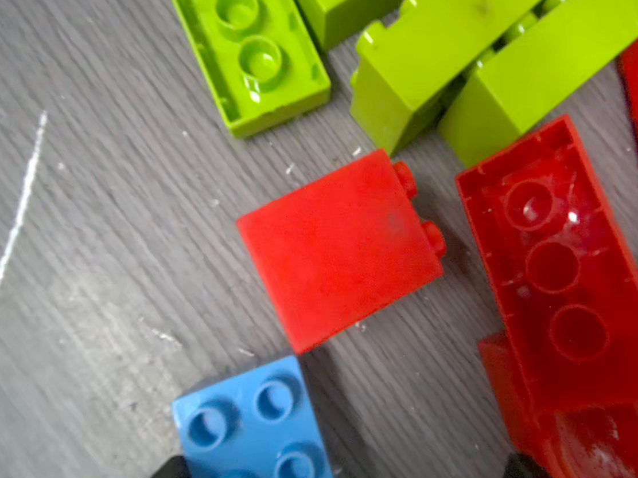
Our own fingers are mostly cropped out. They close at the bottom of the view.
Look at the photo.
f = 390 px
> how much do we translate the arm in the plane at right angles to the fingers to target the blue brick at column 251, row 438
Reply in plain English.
It needs 23 millimeters to the left and 9 millimeters up.
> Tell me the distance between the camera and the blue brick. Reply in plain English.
Close to 92 millimeters.
